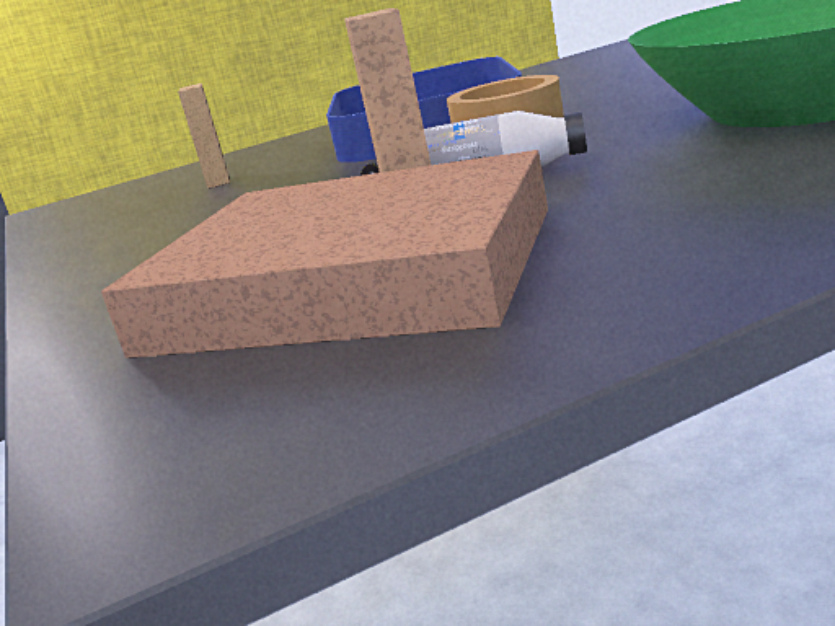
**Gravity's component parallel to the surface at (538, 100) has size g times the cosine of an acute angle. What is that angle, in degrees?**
1

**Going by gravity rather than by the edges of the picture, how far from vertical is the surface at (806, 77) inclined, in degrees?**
39

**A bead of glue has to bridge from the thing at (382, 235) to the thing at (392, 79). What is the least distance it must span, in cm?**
0.8

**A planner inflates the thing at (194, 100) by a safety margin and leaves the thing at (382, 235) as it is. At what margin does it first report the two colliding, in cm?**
27.1

